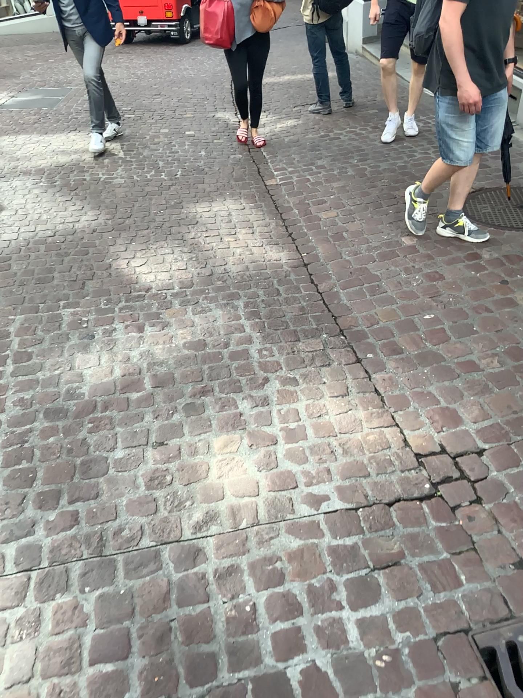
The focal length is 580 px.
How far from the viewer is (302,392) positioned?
2.22 meters

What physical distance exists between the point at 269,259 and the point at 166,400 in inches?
49.7

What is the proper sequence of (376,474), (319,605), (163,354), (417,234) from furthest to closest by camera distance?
(417,234)
(163,354)
(376,474)
(319,605)

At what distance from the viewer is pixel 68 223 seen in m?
3.65

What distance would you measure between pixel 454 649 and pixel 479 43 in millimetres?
2421

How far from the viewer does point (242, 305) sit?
9.12ft

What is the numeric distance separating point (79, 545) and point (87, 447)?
1.34ft

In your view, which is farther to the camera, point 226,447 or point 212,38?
point 212,38

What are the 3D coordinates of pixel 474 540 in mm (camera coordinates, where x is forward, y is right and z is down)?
(1654, 610, 566)

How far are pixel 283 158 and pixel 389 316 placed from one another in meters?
2.50

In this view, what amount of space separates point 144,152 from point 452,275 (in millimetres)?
3157

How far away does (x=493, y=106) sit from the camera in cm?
275

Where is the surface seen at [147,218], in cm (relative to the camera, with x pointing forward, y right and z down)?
(369, -72, -79)

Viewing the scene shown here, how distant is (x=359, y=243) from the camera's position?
128 inches

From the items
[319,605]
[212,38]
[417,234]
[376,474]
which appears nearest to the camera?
[319,605]

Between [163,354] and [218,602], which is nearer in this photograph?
[218,602]

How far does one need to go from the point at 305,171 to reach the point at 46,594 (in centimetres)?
354

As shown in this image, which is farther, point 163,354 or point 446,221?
point 446,221

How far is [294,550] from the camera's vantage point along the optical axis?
1.64 metres

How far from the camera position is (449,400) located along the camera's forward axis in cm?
213

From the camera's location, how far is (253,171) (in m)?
4.44

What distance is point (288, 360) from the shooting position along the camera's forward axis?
2.40 m

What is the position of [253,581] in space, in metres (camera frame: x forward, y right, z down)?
(1.57, -0.02, 0.65)
